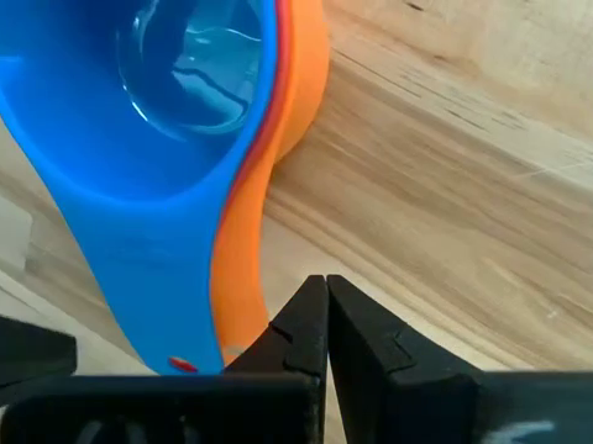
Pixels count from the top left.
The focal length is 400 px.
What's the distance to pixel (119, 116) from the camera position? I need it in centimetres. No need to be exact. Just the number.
13

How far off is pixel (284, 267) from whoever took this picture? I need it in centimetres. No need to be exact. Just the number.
16

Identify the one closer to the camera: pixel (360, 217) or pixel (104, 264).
pixel (104, 264)

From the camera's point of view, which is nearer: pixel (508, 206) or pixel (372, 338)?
pixel (372, 338)

